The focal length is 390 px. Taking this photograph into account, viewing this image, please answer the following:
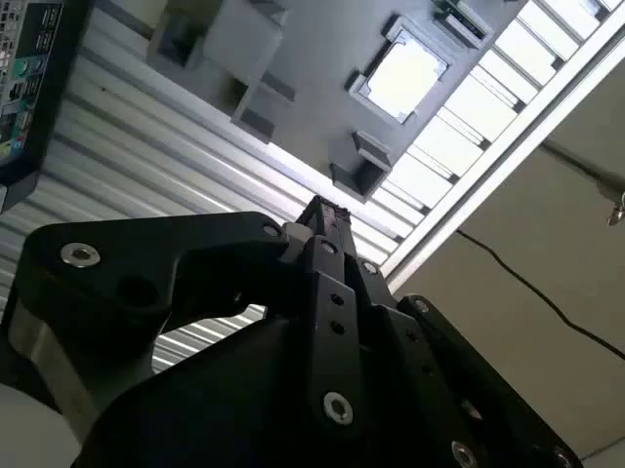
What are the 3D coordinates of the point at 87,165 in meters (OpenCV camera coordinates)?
(-0.202, -0.062, 0.346)

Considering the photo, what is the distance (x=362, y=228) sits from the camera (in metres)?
0.39

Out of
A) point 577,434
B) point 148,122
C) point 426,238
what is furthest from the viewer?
point 577,434

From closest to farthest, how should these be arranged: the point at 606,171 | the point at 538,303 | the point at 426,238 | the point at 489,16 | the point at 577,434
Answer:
the point at 489,16
the point at 426,238
the point at 606,171
the point at 538,303
the point at 577,434

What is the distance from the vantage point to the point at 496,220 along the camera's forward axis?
1.30 m

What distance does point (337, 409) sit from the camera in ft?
0.21

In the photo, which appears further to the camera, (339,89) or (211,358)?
(339,89)

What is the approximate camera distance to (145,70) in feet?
1.00

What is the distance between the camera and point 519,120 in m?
0.33

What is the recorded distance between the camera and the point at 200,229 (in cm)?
9.5

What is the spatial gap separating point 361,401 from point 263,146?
11.71 inches

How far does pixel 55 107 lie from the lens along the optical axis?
0.30 metres

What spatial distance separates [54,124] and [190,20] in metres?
0.15

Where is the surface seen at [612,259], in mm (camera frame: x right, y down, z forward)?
(1093, 96, 1387)

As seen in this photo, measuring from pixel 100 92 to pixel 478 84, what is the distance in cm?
31.0

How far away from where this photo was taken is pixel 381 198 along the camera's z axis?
36.8 cm

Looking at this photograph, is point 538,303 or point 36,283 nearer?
point 36,283

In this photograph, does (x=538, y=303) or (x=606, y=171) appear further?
(x=538, y=303)

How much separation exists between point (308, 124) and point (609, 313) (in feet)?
5.74

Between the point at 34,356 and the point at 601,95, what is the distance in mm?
1420

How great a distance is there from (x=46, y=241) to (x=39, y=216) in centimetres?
37.3

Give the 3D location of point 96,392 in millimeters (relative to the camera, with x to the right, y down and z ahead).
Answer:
(-34, 25, 61)

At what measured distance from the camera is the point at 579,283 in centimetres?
144.2
